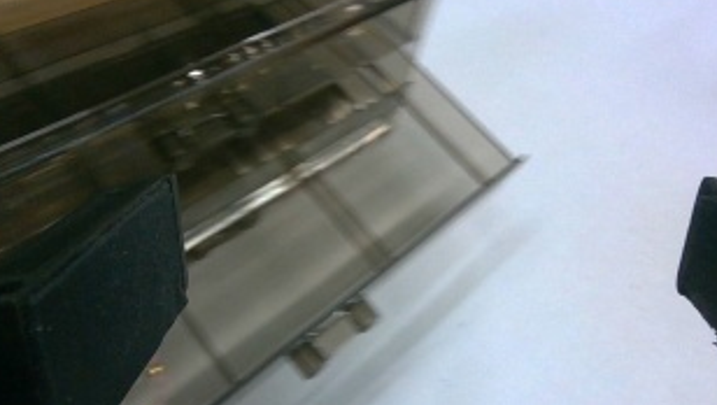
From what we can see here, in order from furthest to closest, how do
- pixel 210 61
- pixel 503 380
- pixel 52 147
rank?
1. pixel 503 380
2. pixel 210 61
3. pixel 52 147

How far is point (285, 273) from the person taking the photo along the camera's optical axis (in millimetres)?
242

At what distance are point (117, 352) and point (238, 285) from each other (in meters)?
0.17

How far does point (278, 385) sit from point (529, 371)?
11.5 centimetres

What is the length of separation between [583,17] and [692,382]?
28.0 cm

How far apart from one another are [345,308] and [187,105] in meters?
0.09

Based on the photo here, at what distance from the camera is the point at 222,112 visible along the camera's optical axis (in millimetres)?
174

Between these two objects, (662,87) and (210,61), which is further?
(662,87)

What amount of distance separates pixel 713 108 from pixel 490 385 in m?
0.29

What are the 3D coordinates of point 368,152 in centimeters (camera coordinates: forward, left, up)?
(28.6, -0.6, 2.9)

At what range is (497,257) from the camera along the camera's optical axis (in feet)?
0.87

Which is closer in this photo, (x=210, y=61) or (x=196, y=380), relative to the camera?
(x=210, y=61)

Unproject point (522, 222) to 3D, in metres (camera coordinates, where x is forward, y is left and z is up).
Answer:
(0.279, -0.092, -0.011)

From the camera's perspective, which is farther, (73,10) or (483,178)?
(483,178)

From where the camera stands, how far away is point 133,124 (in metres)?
0.15

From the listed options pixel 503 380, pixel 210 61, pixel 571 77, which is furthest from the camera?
pixel 571 77

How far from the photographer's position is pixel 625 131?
331 mm

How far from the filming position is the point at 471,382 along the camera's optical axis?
0.23 m

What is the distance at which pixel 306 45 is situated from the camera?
18.3cm

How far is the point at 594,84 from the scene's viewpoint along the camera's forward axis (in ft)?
1.15

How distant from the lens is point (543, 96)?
1.100 feet

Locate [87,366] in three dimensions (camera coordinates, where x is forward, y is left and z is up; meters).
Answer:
(0.067, 0.034, -0.021)

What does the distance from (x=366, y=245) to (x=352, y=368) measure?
60 mm
